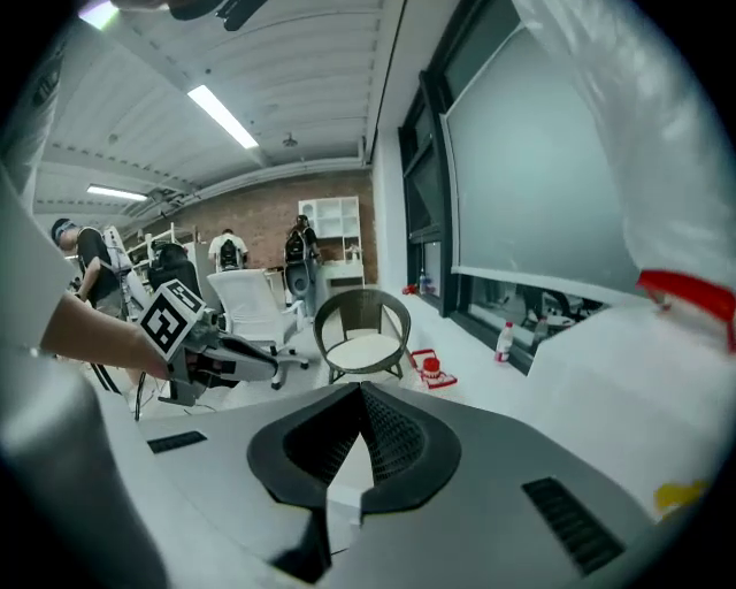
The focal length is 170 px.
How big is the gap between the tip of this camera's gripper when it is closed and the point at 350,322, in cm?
105.7

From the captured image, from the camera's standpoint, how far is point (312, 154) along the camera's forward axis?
2533 millimetres

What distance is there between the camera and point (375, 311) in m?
1.13

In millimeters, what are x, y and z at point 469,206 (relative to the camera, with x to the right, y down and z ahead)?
(693, -594, 985)

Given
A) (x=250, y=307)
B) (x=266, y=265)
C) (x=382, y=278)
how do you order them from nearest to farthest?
(x=250, y=307)
(x=382, y=278)
(x=266, y=265)

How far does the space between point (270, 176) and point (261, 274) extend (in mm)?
2817

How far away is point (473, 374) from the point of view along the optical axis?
672 mm

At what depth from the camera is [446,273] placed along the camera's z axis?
4.091 feet

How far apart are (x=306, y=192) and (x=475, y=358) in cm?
346.6

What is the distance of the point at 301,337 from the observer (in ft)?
6.47

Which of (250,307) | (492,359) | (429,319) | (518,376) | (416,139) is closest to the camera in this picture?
(518,376)

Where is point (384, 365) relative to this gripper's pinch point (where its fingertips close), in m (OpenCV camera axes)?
(0.096, 0.282, 0.687)

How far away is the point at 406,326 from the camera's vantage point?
928mm

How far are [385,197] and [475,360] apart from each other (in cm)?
195.8

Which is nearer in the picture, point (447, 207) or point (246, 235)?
point (447, 207)

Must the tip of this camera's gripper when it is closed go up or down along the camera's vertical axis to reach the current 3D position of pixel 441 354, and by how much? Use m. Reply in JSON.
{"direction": "down", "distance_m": 0.270}

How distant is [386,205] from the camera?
196.9 cm

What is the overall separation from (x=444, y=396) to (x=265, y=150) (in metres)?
3.74

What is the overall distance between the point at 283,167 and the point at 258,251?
63.59 inches

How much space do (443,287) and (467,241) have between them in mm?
387

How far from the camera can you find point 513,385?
0.55 m

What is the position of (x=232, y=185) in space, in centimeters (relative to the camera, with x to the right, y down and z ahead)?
(-252.0, -207.6, 247.7)

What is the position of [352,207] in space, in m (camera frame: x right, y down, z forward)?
(-0.233, -1.502, 2.779)

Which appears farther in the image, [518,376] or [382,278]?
[382,278]

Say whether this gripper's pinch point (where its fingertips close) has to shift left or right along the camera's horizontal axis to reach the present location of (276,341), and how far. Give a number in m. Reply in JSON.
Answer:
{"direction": "left", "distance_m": 0.593}

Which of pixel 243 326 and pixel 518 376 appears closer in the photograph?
pixel 518 376

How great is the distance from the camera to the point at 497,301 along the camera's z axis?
92.4 cm
